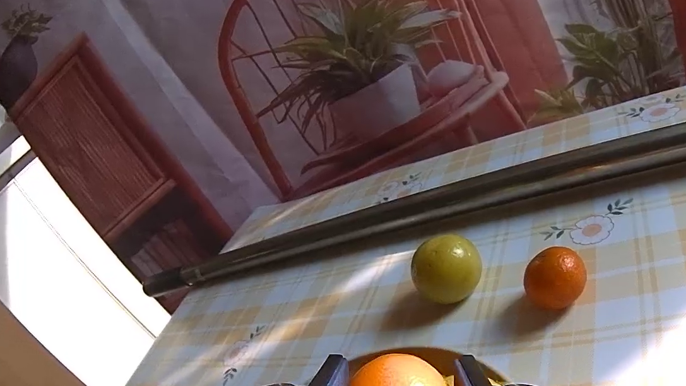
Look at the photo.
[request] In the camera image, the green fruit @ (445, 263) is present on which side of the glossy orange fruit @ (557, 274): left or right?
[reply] left
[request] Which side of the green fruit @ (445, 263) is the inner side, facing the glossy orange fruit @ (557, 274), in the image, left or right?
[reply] right
